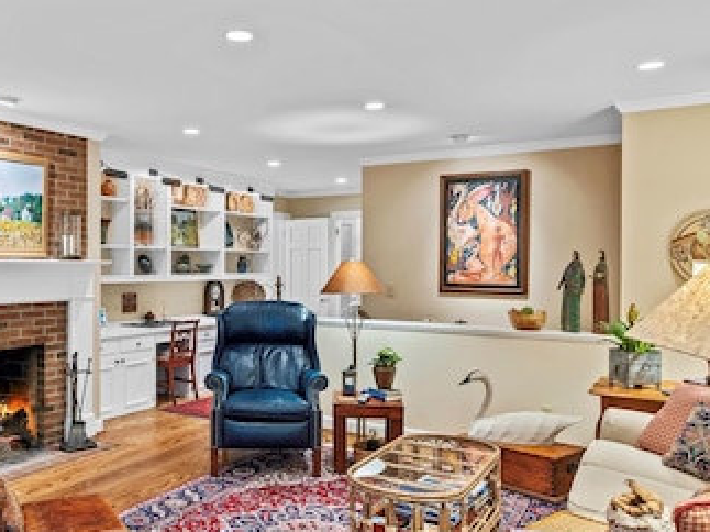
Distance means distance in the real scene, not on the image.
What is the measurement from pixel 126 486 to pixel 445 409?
2473 mm

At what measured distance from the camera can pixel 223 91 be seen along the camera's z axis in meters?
4.05

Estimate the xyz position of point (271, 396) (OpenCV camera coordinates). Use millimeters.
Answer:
(-589, 888, 4366)

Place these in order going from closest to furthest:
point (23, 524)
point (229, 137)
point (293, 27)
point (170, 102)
point (23, 524)
point (293, 27)
point (170, 102)
point (229, 137)

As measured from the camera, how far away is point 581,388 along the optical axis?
15.6ft

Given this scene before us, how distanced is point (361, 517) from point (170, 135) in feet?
12.3

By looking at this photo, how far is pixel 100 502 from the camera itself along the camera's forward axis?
264 cm

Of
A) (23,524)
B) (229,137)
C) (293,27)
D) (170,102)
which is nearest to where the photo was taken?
(23,524)

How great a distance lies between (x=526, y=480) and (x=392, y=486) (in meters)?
1.60

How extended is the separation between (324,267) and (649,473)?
21.3ft

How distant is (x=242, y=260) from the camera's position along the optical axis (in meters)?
8.29

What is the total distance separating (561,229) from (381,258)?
1.71 m

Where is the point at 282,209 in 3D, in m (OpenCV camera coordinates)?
(-1.14, -0.84, 9.71)

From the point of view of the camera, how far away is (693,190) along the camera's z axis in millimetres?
4439

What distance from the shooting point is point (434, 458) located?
3258mm

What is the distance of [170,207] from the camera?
22.0ft

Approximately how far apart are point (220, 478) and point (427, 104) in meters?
2.85

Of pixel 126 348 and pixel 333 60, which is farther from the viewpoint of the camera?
pixel 126 348

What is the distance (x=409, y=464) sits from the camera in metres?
3.16

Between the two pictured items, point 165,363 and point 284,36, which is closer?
point 284,36

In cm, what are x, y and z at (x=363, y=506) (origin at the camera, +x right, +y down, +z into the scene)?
(2, 103, 281)

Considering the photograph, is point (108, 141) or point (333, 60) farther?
point (108, 141)

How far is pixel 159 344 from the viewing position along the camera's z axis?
645cm
